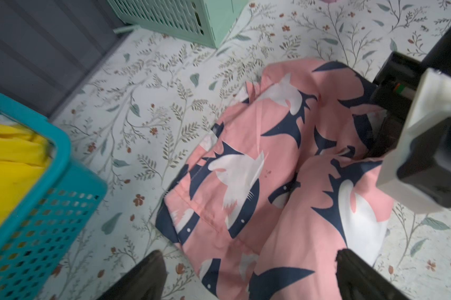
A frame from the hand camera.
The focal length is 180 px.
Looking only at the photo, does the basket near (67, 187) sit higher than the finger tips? yes
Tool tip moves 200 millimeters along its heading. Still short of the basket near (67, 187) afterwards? no
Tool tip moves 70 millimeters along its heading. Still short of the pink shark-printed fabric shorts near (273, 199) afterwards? yes
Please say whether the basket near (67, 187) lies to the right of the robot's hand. no
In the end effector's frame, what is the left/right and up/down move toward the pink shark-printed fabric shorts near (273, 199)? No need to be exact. right by 30 millimeters and down by 55 millimeters
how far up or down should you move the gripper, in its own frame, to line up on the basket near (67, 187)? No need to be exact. down by 28 millimeters
